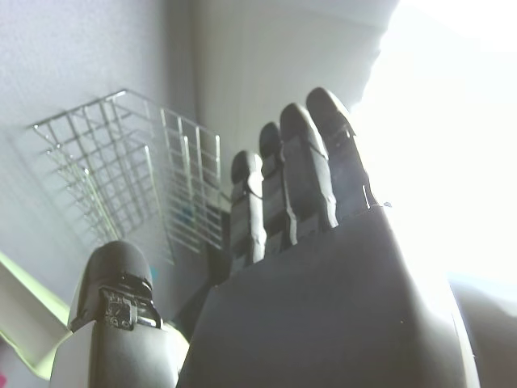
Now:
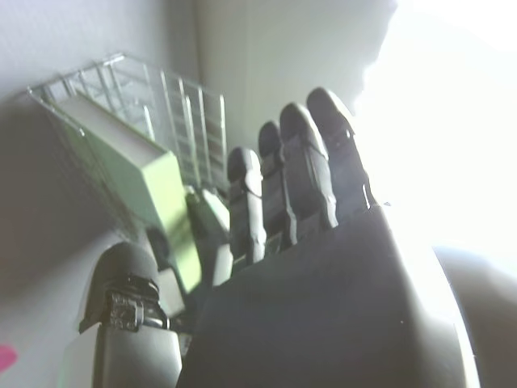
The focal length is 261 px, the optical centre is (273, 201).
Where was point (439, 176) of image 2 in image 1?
[422, 204]
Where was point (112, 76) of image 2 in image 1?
[114, 110]
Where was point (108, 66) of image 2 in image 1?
[110, 101]
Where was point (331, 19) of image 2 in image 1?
[320, 62]
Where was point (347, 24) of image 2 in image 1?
[334, 67]
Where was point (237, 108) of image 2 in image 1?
[231, 136]
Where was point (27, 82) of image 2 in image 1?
[33, 119]
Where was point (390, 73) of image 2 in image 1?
[374, 110]
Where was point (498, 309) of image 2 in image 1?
[483, 330]
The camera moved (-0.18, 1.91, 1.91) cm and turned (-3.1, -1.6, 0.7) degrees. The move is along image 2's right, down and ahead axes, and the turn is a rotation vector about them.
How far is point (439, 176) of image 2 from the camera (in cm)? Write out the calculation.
In image 1: (422, 204)
Lens distortion: small
Corrected for the turn = (422, 204) rotated by (3.1, 1.6, -0.7) degrees = (432, 188)
Parallax in y = 188 - 176 = 12 px
Pixels from centre = 188 - 201 = -13 px
Depth = (focal length · move down - pixels from centre · move ahead) / parallax = (261 · 1.91 - (-13) · 1.91) / 12 = (498.51 - (-24.83)) / 12 = 523.34 / 12 = 43.6 cm
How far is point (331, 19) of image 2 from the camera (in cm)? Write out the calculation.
In image 1: (320, 62)
Lens distortion: small
Corrected for the turn = (320, 62) rotated by (3.1, 1.6, -0.7) degrees = (327, 42)
Parallax in y = 42 - 19 = 23 px
Pixels from centre = 42 - 201 = -159 px
Depth = (focal length · move down - pixels from centre · move ahead) / parallax = (261 · 1.91 - (-159) · 1.91) / 23 = (498.51 - (-303.69)) / 23 = 802.2 / 23 = 34.9 cm
